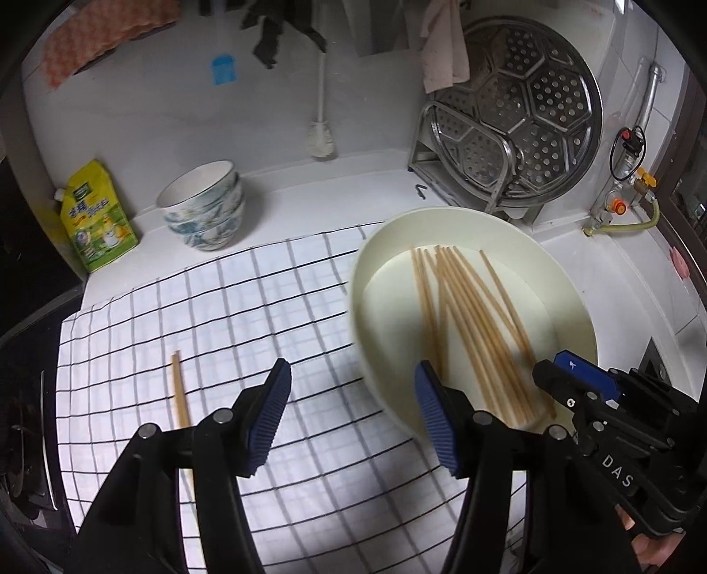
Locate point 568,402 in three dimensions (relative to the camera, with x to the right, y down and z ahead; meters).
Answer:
(0.123, 0.061, 0.109)

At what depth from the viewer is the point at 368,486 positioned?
0.21 meters

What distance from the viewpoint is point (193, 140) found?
31.1 cm

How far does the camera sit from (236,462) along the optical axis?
0.06 meters

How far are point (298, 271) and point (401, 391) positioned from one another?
0.625ft

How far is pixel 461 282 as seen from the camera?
31.3 centimetres

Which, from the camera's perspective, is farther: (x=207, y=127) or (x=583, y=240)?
(x=583, y=240)

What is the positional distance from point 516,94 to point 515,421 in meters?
0.41

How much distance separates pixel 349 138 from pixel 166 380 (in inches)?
18.33

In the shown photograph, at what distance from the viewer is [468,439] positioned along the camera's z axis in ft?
0.23

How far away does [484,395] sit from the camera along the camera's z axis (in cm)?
23.6

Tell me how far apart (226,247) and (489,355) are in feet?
1.22

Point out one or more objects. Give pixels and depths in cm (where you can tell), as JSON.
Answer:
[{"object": "lone chopstick", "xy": [180, 393], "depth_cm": 23.5}, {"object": "checked cloth", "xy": [230, 309], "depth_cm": 29.9}, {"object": "plate", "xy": [545, 276], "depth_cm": 29.6}, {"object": "counter", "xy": [588, 261]}]

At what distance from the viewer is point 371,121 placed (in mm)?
411

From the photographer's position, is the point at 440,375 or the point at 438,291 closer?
the point at 440,375

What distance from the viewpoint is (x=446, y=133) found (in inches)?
15.17

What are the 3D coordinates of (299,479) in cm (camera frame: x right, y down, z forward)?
(-4.9, 17.0, 20.5)

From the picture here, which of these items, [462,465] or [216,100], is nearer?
[462,465]
